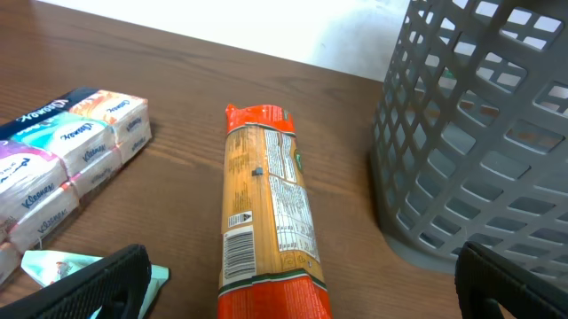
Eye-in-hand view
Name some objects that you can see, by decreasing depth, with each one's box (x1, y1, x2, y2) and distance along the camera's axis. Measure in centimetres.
1. Kleenex tissue pack: [0, 88, 152, 284]; 21.6 cm
2. light green packet: [21, 250, 170, 319]; 17.4 cm
3. gray plastic basket: [371, 0, 568, 285]; 17.1 cm

